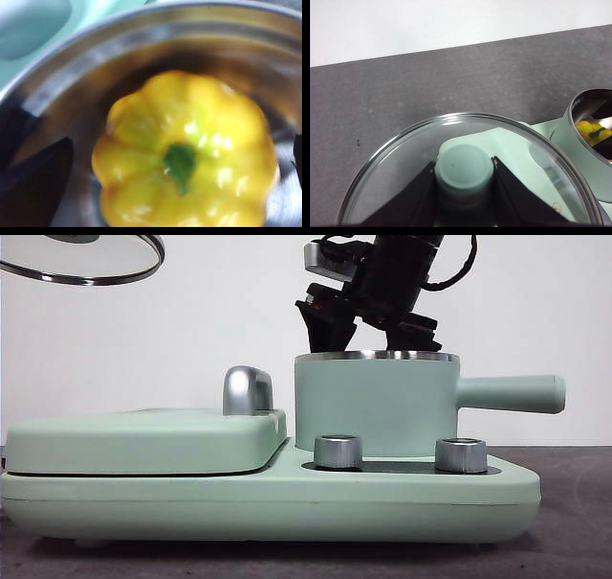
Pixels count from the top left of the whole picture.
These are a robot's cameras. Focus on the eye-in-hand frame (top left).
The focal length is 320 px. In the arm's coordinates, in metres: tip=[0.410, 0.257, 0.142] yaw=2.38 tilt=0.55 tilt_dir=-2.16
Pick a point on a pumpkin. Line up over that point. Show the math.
Pumpkin: at (185, 159)
Where the gripper would land: (185, 147)
Offset right in the image ~ 0.000 m
Offset up in the image ~ -0.004 m
Image right, in the arm's axes = (cos(yaw), sin(yaw)) = (cos(2.38), sin(2.38)) = (-0.724, 0.690)
Image up, in the arm's axes = (-sin(yaw), cos(yaw)) = (-0.690, -0.724)
Move = offset right * image right + offset up * image up = 0.000 * (-0.724, 0.690) + (-0.004) * (-0.690, -0.724) = (0.003, 0.003) m
Target = tip + move = (0.410, 0.257) + (0.003, 0.003) = (0.413, 0.260) m
Length of the move = sqrt(0.003**2 + 0.003**2) = 0.004 m
Already lined up (within 0.02 m)? 0.004 < 0.02, so yes
